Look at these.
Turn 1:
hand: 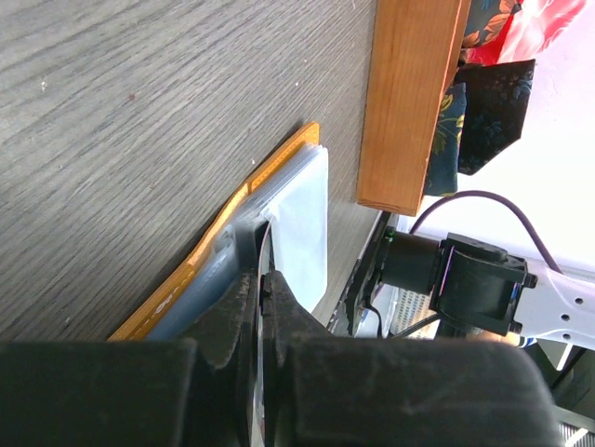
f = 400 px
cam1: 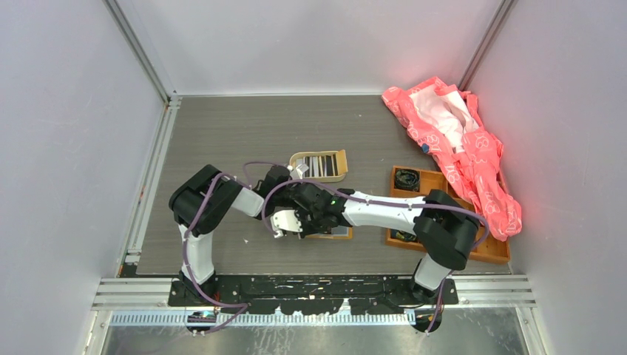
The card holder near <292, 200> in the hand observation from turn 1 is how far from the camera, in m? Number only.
0.164
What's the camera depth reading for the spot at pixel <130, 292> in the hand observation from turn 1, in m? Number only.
0.104
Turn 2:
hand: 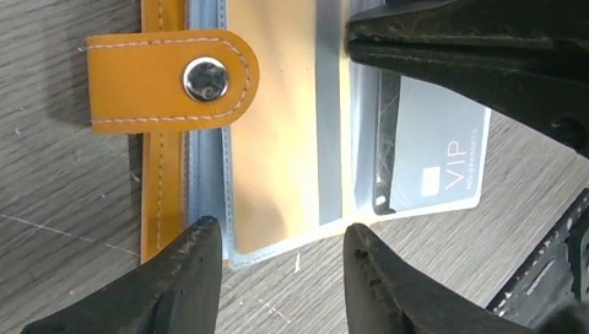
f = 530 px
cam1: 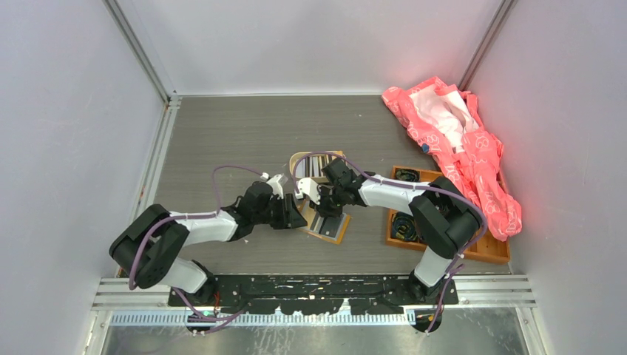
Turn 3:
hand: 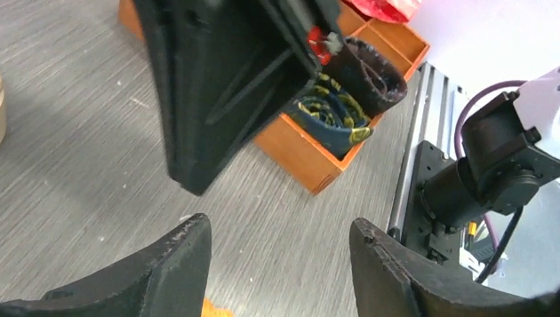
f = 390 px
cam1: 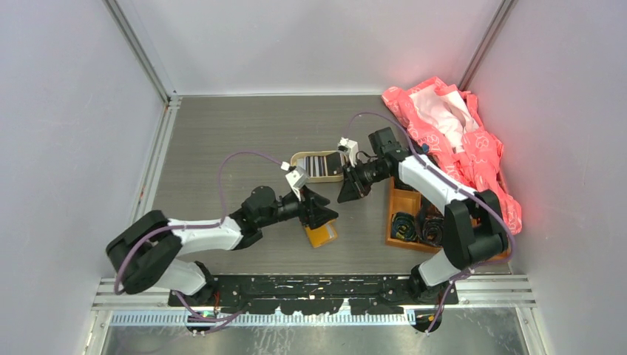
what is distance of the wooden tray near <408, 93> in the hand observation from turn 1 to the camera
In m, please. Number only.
0.275
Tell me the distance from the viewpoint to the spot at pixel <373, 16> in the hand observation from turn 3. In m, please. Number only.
0.524
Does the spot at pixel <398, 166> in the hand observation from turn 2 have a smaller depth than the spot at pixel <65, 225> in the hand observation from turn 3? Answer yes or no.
Yes.
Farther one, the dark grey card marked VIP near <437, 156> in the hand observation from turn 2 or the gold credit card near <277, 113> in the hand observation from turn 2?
dark grey card marked VIP
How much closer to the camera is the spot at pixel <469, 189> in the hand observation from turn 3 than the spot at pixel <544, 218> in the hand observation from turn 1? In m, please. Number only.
0.328
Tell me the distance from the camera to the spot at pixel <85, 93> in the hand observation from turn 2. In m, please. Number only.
0.126
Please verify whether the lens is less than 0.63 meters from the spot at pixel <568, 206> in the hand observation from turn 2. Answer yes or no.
Yes.
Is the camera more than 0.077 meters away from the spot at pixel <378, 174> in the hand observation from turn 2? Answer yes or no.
Yes.
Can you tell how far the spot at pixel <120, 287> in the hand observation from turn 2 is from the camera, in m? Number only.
0.093
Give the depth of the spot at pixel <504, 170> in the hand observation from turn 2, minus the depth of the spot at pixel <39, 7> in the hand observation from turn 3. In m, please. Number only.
-0.062
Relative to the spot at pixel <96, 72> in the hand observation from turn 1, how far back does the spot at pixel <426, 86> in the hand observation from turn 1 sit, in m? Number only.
0.190
